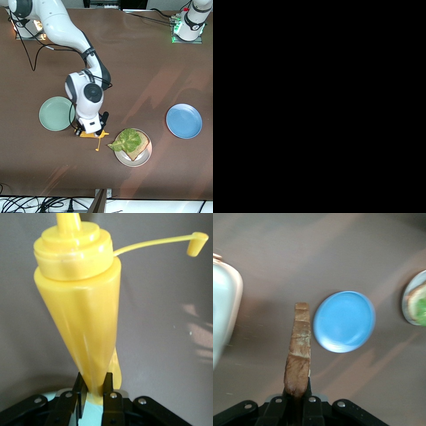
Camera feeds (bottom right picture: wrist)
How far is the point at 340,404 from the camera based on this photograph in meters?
0.11

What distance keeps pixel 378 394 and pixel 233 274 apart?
0.69 meters

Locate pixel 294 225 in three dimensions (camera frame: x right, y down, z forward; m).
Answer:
(-0.064, -0.241, 0.439)

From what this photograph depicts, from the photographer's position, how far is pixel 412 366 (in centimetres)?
73.4

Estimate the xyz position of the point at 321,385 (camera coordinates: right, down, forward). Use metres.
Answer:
(0.007, 0.232, 0.608)

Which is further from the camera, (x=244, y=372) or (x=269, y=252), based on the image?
(x=244, y=372)

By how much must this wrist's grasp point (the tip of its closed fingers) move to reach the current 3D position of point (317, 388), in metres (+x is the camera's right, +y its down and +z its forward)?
(0.014, 0.181, 0.445)

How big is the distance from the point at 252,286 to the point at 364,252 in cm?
34.0

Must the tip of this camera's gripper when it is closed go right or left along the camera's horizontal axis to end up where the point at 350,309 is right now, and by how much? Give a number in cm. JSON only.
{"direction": "right", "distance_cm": 11.9}

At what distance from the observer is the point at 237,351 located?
1.564ft

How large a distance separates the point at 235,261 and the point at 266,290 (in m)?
0.10

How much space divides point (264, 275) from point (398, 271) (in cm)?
43.0

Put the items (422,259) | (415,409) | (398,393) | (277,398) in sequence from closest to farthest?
1. (277,398)
2. (422,259)
3. (398,393)
4. (415,409)

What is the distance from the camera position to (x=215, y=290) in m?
0.28

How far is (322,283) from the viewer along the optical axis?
1.662 ft

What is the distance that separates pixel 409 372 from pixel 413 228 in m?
0.55

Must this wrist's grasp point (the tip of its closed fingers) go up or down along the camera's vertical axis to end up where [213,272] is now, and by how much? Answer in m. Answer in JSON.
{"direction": "up", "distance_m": 0.142}

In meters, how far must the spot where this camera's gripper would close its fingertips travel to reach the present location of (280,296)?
0.35

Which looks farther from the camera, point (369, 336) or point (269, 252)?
point (369, 336)

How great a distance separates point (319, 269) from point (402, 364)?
1.693ft

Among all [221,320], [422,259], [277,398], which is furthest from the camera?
[422,259]

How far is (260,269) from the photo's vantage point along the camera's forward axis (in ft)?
1.44

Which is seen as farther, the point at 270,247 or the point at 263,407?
the point at 270,247

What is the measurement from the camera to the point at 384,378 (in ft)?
2.30

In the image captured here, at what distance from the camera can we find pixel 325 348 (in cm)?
54.8

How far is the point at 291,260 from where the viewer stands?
46.0 cm

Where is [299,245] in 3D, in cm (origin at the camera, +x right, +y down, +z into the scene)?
(-5.4, -19.6, 45.7)
